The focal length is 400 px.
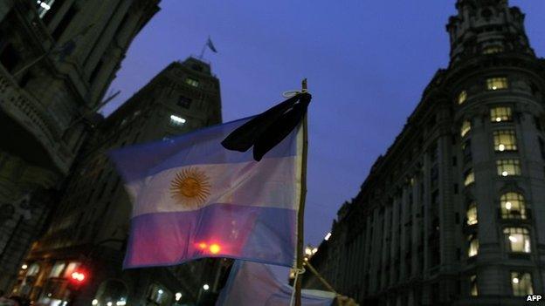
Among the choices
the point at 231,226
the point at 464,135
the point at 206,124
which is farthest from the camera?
the point at 206,124

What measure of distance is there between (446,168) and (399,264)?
43.4 feet

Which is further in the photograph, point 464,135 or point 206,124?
point 206,124

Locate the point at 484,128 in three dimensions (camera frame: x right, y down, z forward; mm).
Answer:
(21513, -2484, 40344)

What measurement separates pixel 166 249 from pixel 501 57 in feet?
158

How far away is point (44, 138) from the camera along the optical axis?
18.5 metres

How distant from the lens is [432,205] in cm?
4372

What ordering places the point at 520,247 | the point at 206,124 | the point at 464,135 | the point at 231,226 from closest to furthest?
1. the point at 231,226
2. the point at 520,247
3. the point at 464,135
4. the point at 206,124

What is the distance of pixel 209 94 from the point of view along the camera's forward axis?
2024 inches

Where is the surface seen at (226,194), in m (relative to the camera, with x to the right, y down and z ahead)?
(-0.73, 0.66, 6.29)

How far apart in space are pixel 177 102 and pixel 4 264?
27.7 meters

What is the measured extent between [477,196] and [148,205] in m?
37.1

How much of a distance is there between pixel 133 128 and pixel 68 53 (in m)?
28.8

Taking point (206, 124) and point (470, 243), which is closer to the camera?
point (470, 243)

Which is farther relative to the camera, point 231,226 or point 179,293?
point 179,293

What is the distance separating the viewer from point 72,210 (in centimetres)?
5175

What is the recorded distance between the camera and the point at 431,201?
44.5 meters

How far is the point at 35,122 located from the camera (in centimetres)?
1756

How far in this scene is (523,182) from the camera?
1416 inches

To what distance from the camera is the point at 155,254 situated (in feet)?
20.0

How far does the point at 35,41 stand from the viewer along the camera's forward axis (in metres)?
20.5

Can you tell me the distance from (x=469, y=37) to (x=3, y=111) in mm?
57215

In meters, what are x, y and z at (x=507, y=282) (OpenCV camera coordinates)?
(18.81, 10.40, 31.73)
